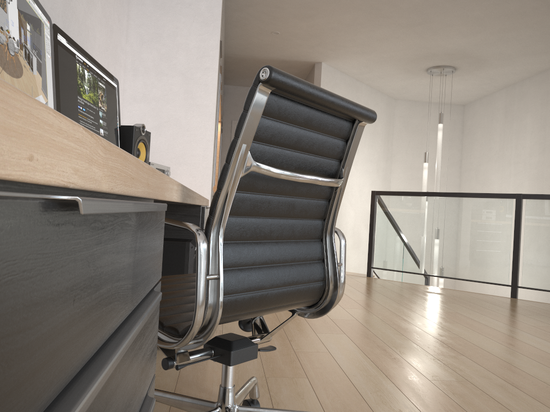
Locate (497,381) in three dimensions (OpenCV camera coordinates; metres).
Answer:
(0.99, 0.78, 2.12)

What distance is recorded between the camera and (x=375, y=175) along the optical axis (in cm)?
759

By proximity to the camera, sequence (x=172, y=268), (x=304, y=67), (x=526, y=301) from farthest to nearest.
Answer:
(x=304, y=67) → (x=526, y=301) → (x=172, y=268)

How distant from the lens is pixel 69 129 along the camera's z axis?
0.28 m

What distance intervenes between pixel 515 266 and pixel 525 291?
2.05 m

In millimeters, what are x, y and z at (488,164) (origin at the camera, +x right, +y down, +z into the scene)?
(3278, -639, 7313)

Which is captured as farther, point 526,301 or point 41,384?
point 526,301

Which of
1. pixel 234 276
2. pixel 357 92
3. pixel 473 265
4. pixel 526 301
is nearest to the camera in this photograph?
pixel 234 276

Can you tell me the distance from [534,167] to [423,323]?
4047 millimetres

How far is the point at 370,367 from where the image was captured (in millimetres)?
2209

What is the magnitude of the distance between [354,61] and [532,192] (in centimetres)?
289

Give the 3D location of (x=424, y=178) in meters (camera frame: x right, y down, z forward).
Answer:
(1.96, -0.36, 6.26)

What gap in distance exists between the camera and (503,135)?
6957mm

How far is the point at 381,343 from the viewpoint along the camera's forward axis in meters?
2.64

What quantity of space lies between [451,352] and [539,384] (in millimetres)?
494

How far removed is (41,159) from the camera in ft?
0.79

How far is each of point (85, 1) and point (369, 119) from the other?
64.2 inches

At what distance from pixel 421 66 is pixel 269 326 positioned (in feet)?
15.2

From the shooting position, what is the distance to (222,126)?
25.3 ft

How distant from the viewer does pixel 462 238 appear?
489 centimetres

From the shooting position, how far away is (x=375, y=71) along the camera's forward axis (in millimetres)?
6558

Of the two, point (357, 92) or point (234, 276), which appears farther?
point (357, 92)

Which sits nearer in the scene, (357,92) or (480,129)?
(357,92)
